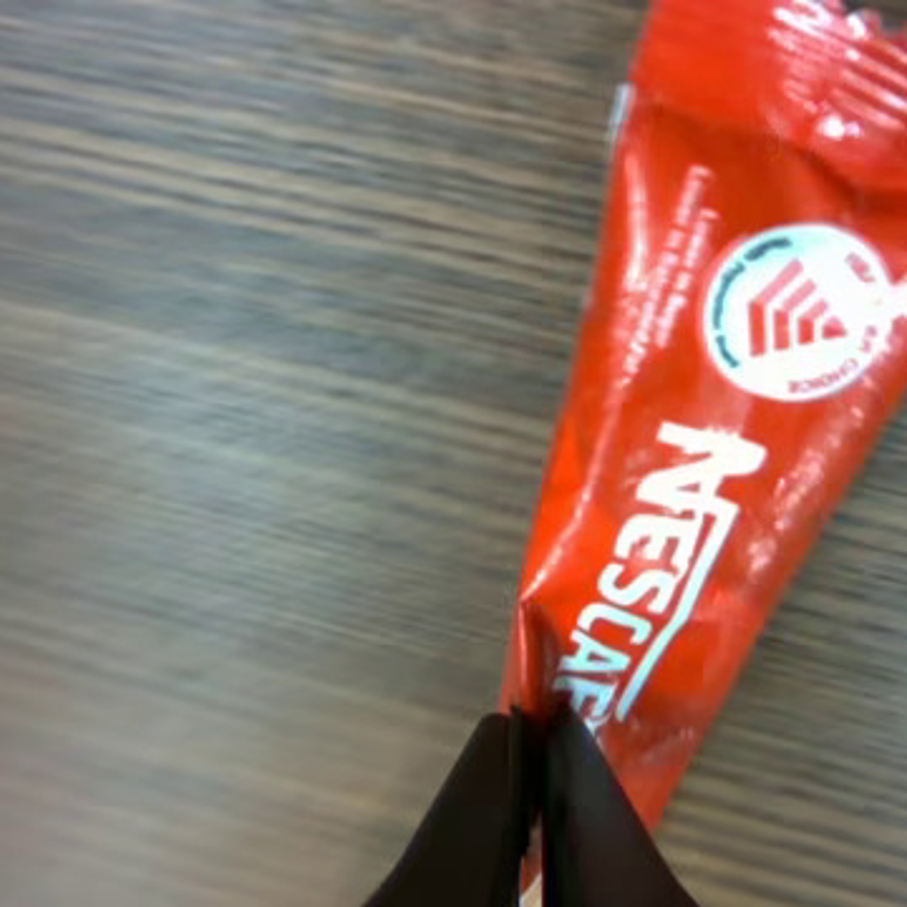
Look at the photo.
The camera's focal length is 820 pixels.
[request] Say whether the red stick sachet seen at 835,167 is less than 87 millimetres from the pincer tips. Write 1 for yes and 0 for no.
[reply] 1
